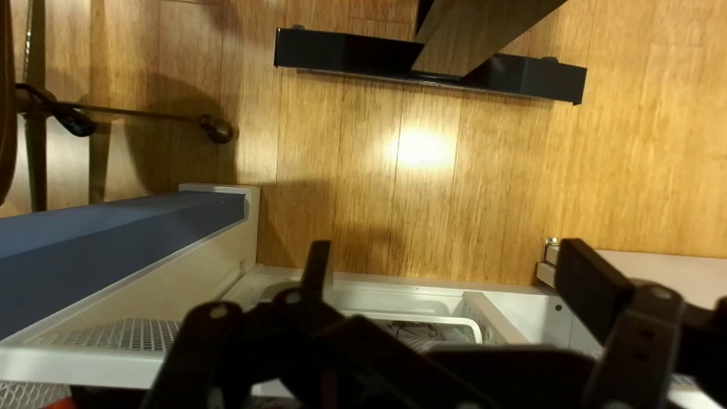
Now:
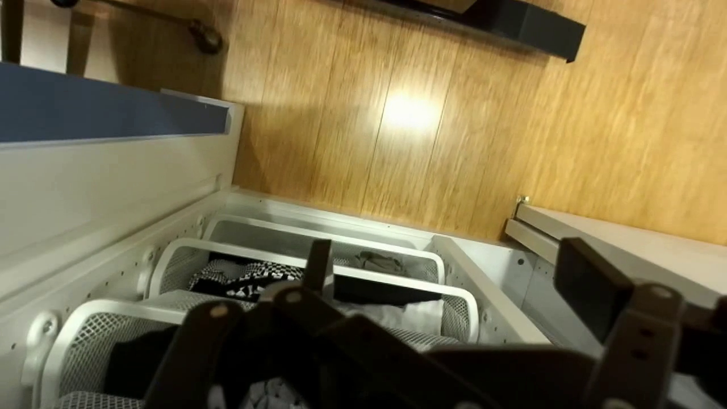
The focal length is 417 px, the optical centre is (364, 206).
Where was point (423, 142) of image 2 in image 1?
[440, 198]
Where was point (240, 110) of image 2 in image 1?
[256, 192]
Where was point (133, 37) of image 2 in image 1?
[149, 137]
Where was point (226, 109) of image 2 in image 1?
[242, 195]
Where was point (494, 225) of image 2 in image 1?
[524, 271]
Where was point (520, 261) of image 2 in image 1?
[558, 307]
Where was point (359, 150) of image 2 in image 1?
[377, 214]
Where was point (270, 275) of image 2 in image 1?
hidden
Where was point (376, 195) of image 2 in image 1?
[399, 256]
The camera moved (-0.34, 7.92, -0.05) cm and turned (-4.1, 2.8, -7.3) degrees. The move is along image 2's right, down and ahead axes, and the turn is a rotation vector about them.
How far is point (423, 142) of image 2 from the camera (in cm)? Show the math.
Same point in image 1: (440, 198)
Lens distortion: small
Corrected for the turn = (440, 198) rotated by (4.1, -2.8, 7.3) degrees = (422, 177)
Shift in y = 177 - 142 = 35 px
Pixels from centre = 177 - 206 = -29 px
Depth = (focal length · move down - pixels from centre · move ahead) / shift = (417 · 7.92 - (-29) · (-0.05)) / 35 = (3302.64 - 1.45) / 35 = 3301.19 / 35 = 94.3 cm
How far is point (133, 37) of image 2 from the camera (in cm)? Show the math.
Same point in image 1: (149, 137)
Lens distortion: small
Corrected for the turn = (149, 137) rotated by (4.1, -2.8, 7.3) degrees = (132, 74)
Shift in y = 74 - 37 = 37 px
Pixels from centre = 74 - 206 = -132 px
Depth = (focal length · move down - pixels from centre · move ahead) / shift = (417 · 7.92 - (-132) · (-0.05)) / 37 = (3302.64 - 6.6) / 37 = 3296.04 / 37 = 89.1 cm
